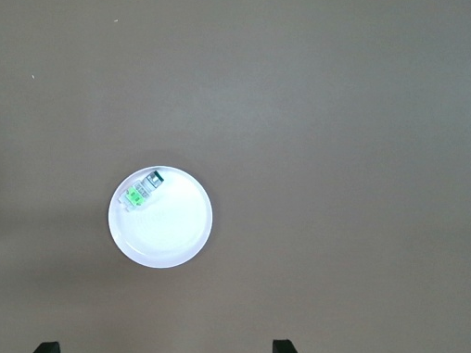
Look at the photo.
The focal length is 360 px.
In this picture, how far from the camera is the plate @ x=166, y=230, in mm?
656

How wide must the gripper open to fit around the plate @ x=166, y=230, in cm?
18

